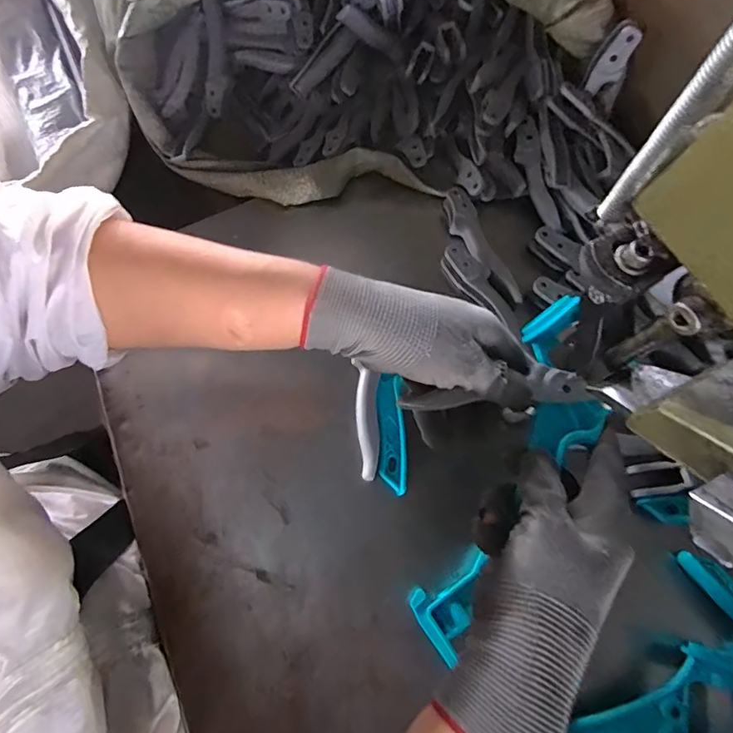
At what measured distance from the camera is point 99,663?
0.894 ft

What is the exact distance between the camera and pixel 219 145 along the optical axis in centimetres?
47.6

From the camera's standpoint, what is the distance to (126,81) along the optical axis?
39.2cm

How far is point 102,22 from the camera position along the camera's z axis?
0.42 m

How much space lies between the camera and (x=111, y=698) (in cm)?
27.0

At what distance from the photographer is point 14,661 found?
7.39 inches

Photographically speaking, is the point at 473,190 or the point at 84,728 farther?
the point at 473,190

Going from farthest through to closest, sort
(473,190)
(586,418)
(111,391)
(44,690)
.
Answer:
(473,190) → (111,391) → (586,418) → (44,690)

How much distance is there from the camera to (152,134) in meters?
0.43

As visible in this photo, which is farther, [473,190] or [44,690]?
[473,190]

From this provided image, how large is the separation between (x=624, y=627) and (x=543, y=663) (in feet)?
0.64

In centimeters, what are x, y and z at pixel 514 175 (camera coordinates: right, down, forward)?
(14.1, -18.6, 45.3)

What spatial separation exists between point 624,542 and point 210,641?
275 mm

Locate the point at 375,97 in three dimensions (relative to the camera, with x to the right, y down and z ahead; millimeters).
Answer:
(8, -288, 481)

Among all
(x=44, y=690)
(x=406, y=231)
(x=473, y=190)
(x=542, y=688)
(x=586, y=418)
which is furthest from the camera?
(x=406, y=231)

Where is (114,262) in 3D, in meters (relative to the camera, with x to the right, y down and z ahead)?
(-0.137, -0.057, 0.240)

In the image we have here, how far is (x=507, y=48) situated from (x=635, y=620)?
0.51m

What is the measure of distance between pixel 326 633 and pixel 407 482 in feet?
0.39

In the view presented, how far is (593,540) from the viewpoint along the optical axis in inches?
10.41

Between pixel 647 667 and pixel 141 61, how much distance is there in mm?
641

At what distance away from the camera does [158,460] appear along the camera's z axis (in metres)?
0.38

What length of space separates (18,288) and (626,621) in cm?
46.4

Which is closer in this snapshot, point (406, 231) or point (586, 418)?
point (586, 418)
